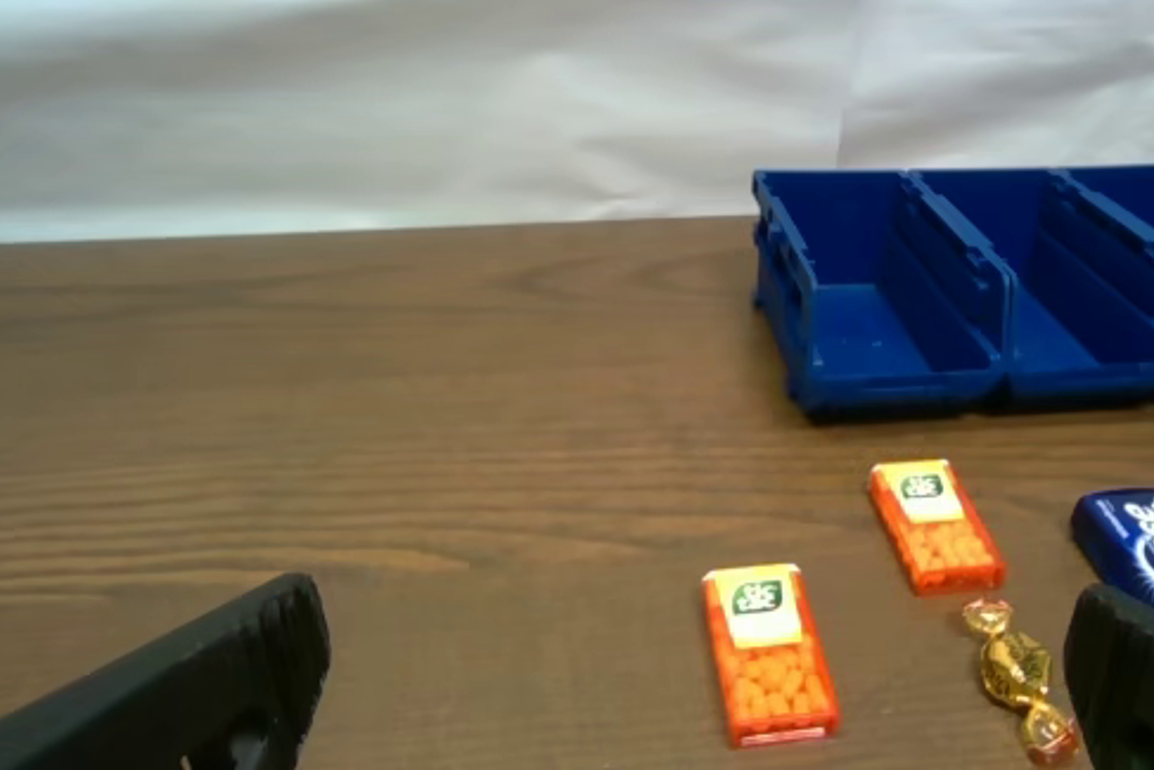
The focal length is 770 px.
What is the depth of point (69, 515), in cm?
34.0
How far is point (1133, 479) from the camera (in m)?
0.363
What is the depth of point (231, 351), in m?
0.453
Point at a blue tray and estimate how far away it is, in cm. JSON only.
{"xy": [967, 285], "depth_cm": 39.5}
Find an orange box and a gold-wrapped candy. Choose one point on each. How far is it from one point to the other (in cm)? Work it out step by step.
Orange box: pixel (768, 650), depth ≈ 27.2 cm
Gold-wrapped candy: pixel (1015, 659), depth ≈ 27.0 cm
Gap in the image plane ≈ 8.7 cm
Depth gap = 27.2 − 27.0 = 0.2 cm
Total distance = √(gap in the image plane² + depth gap²) = √(8.7² + 0.2²) = 8.7 cm
